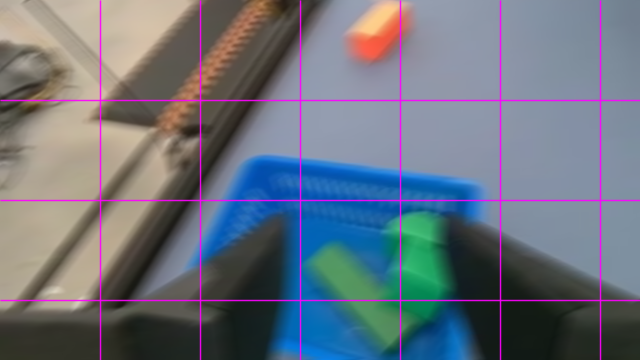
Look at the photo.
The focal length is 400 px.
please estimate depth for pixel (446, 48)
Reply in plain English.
Pixel (446, 48) has a depth from the camera of 38.4 centimetres.
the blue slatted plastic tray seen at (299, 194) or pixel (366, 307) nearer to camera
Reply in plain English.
The nearer to the camera, of the blue slatted plastic tray seen at (299, 194) and pixel (366, 307), is pixel (366, 307).
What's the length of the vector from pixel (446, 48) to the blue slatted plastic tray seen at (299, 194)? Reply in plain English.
Going straight from pixel (446, 48) to the blue slatted plastic tray seen at (299, 194) covers 22.0 centimetres.
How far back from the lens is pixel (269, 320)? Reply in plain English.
The distance from the camera to pixel (269, 320) comes out to 8.9 centimetres.
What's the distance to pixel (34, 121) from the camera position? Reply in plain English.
Pixel (34, 121) has a depth from the camera of 216.5 centimetres.
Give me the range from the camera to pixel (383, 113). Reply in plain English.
In this image, the depth of pixel (383, 113) is roughly 35.2 centimetres.
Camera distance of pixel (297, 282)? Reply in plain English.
Relative to the camera, pixel (297, 282) sits at a depth of 27.4 centimetres.
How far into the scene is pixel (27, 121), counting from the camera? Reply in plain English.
Measured from the camera, pixel (27, 121) is 218.5 centimetres away.
